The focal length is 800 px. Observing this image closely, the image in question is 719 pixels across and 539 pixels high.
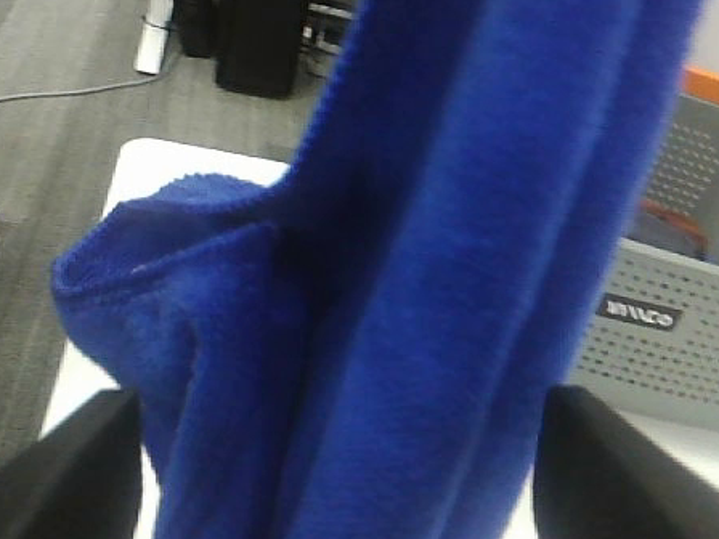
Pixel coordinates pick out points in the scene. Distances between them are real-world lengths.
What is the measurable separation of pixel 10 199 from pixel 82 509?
1726 mm

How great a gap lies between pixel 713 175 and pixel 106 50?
1887 mm

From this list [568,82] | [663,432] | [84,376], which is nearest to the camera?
[568,82]

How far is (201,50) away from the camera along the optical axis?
233.9 centimetres

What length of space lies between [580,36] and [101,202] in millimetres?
1741

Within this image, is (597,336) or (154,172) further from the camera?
(154,172)

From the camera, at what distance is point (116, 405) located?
108mm

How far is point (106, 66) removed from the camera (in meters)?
2.160

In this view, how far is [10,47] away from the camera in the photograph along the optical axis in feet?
6.893

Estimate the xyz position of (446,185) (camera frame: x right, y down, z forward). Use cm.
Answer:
(1.2, -1.1, 10.8)

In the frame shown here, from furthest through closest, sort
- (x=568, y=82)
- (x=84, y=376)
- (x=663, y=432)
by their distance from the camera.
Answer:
(x=663, y=432), (x=84, y=376), (x=568, y=82)

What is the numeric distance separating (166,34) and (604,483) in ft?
8.072

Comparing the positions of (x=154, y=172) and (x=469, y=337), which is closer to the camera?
(x=469, y=337)

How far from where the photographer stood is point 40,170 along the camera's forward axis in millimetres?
1762

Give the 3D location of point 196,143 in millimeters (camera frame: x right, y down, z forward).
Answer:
(-412, -319, 2009)

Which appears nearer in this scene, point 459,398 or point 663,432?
point 459,398

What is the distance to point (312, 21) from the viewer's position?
2.554 m

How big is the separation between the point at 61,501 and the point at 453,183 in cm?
6.1

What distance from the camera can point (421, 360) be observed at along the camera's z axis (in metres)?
0.110

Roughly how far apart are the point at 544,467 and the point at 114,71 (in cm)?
221.8

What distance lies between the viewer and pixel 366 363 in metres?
0.113

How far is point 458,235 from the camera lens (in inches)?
4.26

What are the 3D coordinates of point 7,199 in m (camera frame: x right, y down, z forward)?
(-0.736, -0.146, 1.663)
